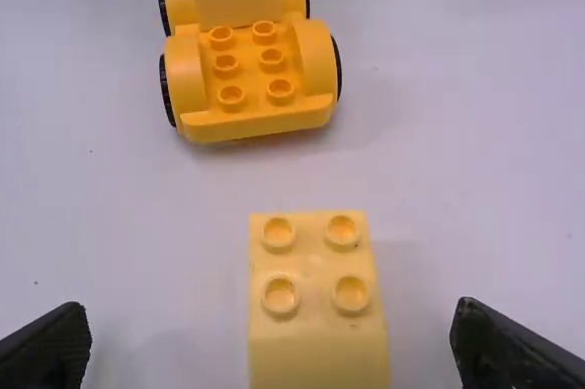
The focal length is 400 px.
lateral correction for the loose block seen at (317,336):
Right 10 mm.
